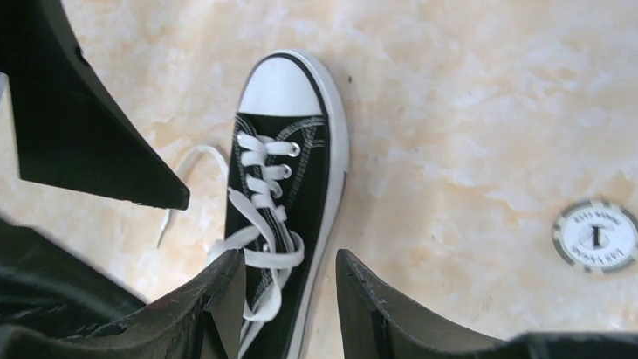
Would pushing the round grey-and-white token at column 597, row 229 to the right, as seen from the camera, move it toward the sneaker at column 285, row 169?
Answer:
no
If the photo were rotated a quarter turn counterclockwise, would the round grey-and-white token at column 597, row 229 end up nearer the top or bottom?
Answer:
top
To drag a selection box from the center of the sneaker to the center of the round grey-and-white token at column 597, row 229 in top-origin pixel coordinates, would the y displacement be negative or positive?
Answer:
positive
